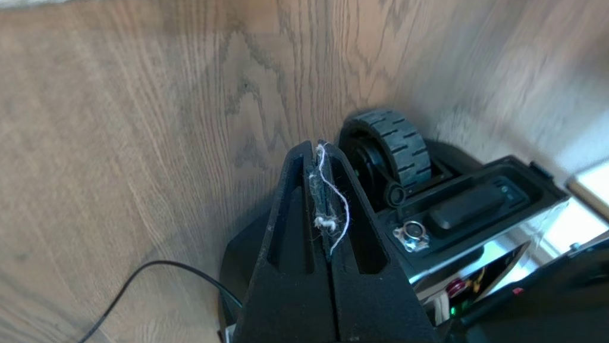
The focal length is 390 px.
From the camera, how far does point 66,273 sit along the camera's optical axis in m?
0.49

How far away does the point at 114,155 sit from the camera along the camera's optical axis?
402mm

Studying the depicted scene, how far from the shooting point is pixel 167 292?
2.141 feet

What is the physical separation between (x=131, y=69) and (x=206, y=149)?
0.464 ft

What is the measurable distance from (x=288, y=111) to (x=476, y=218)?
252 mm

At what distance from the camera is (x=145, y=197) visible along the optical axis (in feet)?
1.55

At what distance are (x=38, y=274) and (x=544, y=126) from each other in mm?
1059

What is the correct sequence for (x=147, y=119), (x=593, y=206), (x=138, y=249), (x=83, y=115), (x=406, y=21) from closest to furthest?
(x=83, y=115), (x=147, y=119), (x=406, y=21), (x=138, y=249), (x=593, y=206)

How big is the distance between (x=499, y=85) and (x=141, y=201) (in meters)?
0.63

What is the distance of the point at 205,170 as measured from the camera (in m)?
0.49

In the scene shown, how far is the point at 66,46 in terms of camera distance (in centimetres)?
30.6

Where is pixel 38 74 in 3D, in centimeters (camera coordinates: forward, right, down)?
(30.8, -22.3, -8.1)

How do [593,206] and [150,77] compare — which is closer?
[150,77]

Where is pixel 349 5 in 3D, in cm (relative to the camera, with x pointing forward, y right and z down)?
(42.4, 4.9, -18.1)

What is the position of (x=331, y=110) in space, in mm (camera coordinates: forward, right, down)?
(533, 36, -84)

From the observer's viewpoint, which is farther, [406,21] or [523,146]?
[523,146]

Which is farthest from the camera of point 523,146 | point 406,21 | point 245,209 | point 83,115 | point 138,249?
point 523,146

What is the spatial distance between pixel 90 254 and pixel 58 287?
7.4 centimetres

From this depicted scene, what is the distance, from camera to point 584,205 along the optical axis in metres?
1.26

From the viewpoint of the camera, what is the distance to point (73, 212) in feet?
1.41

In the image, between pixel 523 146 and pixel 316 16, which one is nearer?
pixel 316 16

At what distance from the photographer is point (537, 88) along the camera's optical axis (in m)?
0.79

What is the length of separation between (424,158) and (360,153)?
8.1cm
